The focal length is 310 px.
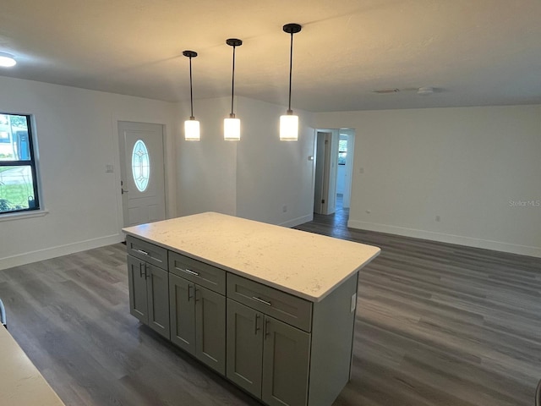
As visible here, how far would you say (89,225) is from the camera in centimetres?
476

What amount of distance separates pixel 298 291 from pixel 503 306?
2974 mm

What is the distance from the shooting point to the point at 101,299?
3.25 meters

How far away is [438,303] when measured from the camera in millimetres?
3344

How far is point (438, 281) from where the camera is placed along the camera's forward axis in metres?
3.90

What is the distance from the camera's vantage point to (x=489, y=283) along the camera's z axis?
12.7 feet

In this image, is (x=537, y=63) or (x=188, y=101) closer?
(x=537, y=63)

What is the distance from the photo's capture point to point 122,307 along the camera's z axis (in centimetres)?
311

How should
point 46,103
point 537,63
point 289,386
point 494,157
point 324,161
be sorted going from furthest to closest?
point 324,161, point 494,157, point 46,103, point 537,63, point 289,386

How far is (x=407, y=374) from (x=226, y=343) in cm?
137

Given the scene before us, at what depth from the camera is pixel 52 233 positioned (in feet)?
14.4

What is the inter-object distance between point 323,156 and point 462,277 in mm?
4301

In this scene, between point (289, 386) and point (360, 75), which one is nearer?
point (289, 386)

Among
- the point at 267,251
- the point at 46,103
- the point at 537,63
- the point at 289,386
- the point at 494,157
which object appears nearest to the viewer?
the point at 289,386

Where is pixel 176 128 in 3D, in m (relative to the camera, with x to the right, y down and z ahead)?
(-1.72, -1.35, 5.66)

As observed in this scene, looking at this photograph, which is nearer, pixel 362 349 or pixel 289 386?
pixel 289 386

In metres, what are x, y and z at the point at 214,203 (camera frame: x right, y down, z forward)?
(-0.96, 0.01, 5.27)

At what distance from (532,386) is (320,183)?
5.87 m

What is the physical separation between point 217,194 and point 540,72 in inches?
168

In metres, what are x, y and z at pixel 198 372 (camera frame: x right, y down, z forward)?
(-0.53, 1.23, 2.25)

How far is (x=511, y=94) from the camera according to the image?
4.01 meters

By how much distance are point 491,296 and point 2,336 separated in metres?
4.28

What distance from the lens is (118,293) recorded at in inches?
133
